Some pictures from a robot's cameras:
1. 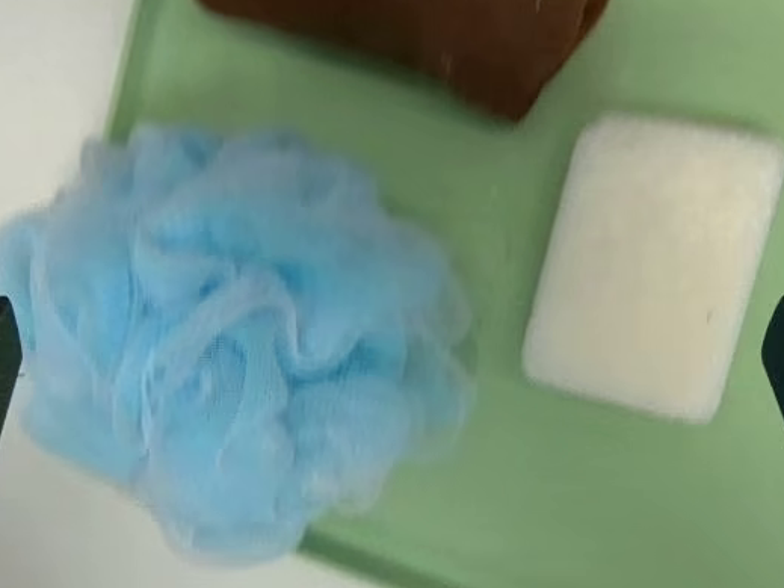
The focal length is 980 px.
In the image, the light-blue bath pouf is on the left.
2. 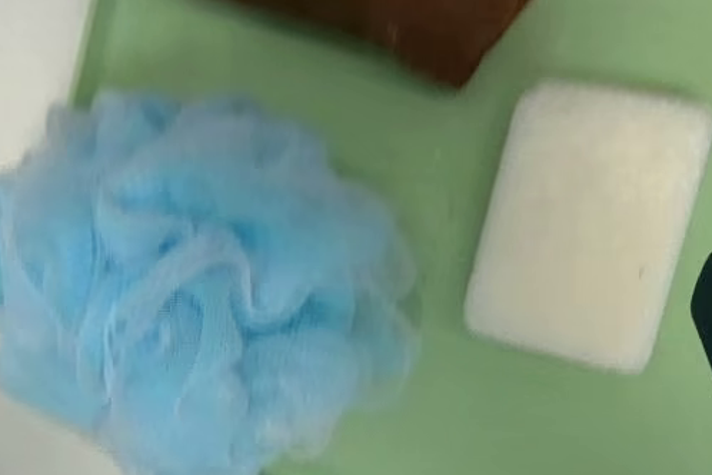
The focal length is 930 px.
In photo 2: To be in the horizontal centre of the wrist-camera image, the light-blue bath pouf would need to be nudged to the right.
